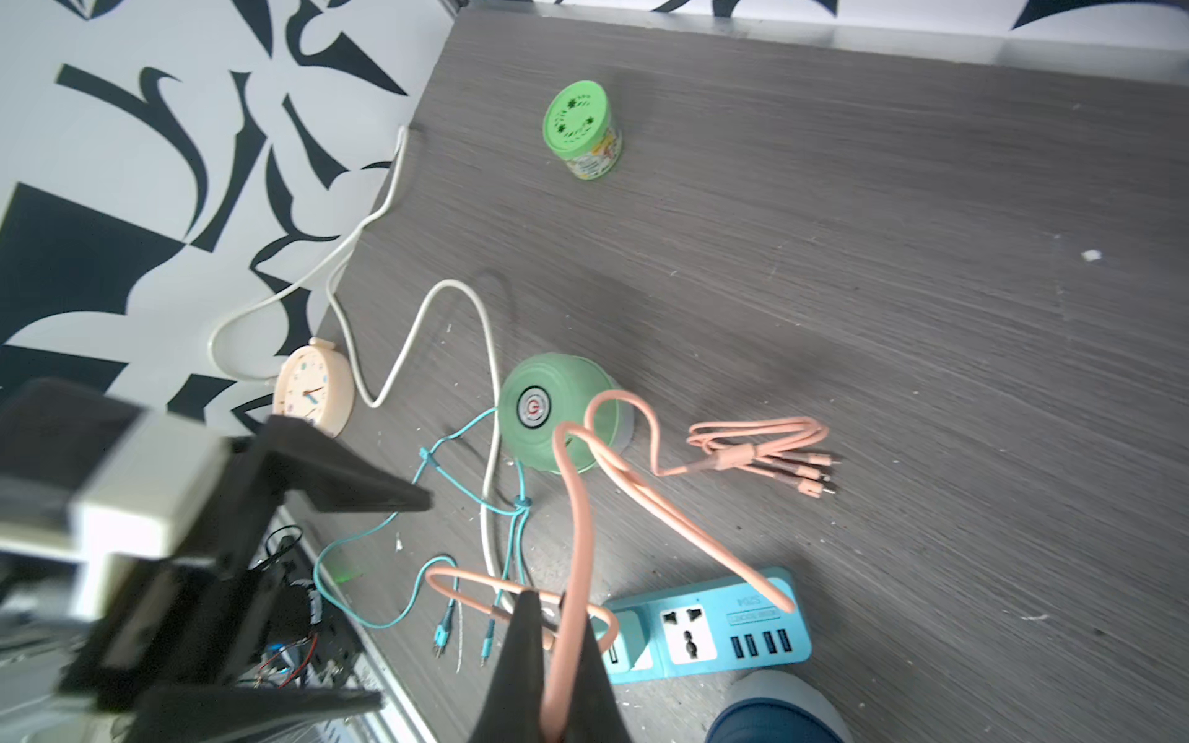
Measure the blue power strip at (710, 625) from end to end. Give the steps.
True span ≈ 12.6 cm
Opposite edges: (618, 636), (802, 616)
Span in the image = √((802 - 618)² + (636 - 616)²) = 185 px
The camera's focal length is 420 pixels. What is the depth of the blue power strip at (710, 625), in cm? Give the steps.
Distance from the camera = focal length × true span / span in the image = 420 × 12.6 / 185 = 28.6 cm
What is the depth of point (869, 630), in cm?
28.0
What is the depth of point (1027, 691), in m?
0.24
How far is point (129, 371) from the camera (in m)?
0.55
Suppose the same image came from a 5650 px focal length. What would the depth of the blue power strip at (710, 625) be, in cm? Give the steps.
Distance from the camera = focal length × true span / span in the image = 5650 × 12.6 / 185 = 384.8 cm
